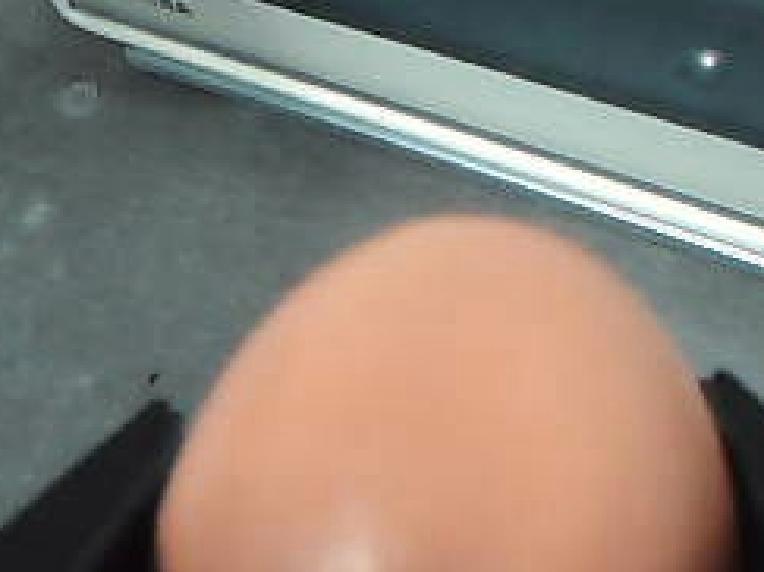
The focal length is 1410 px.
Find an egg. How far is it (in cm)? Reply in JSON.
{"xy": [451, 551], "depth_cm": 8.4}
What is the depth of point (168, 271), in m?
0.442
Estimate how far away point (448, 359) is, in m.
0.094
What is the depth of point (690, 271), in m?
0.407
